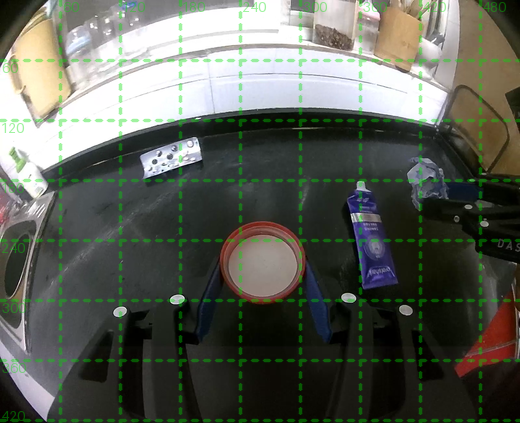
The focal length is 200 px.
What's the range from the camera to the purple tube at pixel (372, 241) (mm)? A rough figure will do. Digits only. 227
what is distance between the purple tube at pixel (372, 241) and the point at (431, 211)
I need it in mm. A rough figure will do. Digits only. 179
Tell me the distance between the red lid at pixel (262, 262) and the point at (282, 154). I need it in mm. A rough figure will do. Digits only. 255
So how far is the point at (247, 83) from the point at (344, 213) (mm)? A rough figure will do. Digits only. 275
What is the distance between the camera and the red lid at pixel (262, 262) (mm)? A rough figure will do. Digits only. 117
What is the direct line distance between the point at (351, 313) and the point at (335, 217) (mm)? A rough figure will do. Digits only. 210
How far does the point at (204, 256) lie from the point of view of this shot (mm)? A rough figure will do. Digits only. 229
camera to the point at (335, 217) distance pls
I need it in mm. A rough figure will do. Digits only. 262
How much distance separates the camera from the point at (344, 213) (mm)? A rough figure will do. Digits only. 266
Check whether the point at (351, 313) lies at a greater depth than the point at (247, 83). No
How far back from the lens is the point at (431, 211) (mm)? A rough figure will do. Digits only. 269
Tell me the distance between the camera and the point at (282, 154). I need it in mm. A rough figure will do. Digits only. 334
